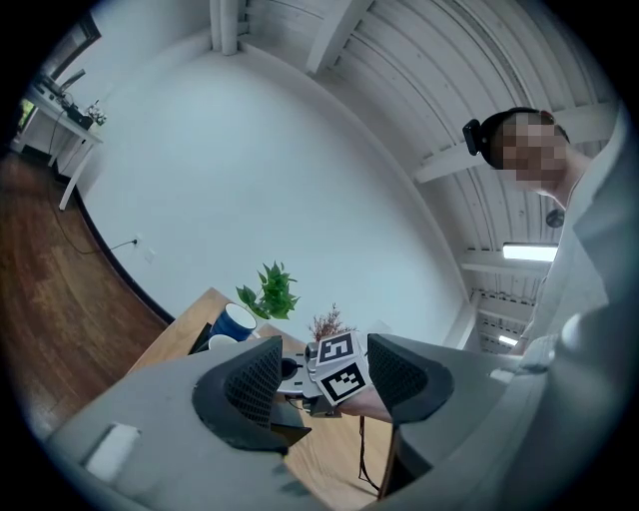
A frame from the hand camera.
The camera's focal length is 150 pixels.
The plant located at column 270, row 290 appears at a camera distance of 541 millimeters.
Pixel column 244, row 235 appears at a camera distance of 1041 millimeters.
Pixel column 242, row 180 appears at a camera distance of 1005 millimeters.
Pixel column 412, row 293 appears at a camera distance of 1579 millimeters.
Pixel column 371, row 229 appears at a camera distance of 1368 millimeters.
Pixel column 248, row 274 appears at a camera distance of 1064 millimeters.
